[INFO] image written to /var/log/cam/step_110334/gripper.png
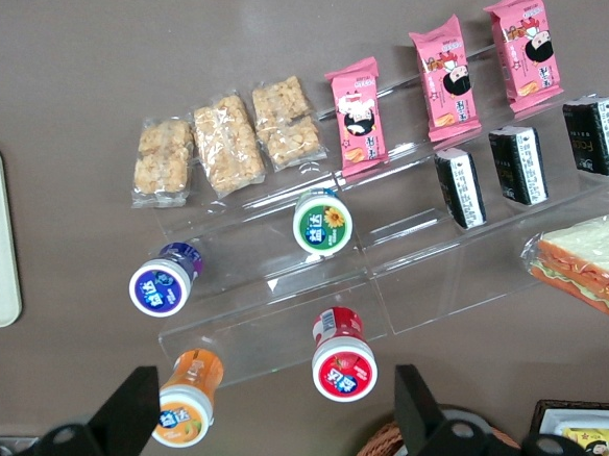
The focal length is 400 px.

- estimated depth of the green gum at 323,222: 36.9 cm.
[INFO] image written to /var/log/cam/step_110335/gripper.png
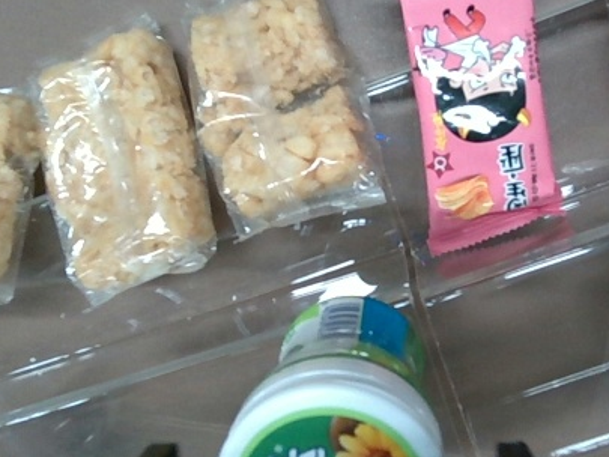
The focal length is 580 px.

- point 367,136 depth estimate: 24.2 cm.
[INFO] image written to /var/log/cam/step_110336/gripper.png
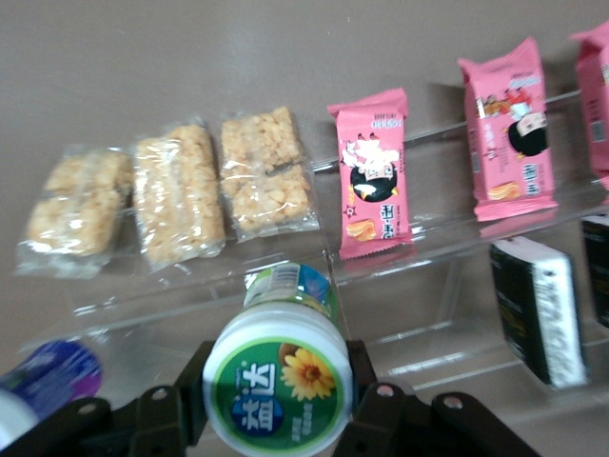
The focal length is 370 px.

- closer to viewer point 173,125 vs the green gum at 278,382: The green gum at 278,382.
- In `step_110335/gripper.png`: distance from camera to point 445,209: 22.4 cm.
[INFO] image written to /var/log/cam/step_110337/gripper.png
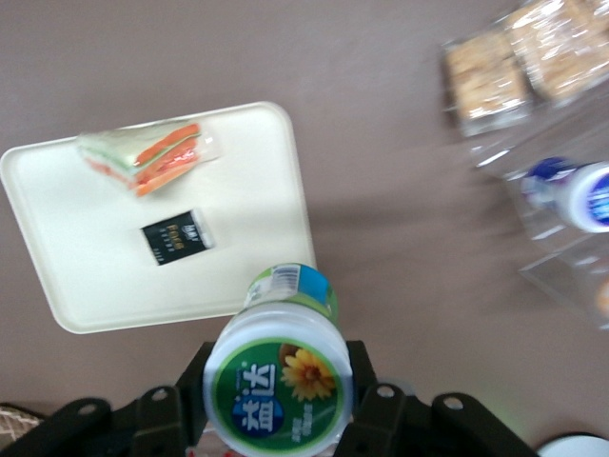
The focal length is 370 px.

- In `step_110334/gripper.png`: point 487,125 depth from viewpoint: 49.2 cm.
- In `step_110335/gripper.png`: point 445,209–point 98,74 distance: 16.2 cm.
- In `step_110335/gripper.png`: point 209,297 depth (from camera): 30.6 cm.
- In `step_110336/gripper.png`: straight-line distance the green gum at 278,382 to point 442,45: 31.2 cm.
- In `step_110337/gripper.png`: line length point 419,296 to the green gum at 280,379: 40.8 cm.
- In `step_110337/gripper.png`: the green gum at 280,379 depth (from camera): 12.3 cm.
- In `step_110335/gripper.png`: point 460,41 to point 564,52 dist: 8.6 cm.
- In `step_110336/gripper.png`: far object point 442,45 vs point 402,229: Point 442,45.
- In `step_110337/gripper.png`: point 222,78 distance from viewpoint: 43.3 cm.
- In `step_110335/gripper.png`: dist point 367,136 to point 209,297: 12.3 cm.
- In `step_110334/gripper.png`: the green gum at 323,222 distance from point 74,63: 38.1 cm.
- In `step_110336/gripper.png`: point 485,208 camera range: 28.1 cm.
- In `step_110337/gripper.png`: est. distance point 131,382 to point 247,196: 34.5 cm.
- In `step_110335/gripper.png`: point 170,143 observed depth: 25.6 cm.
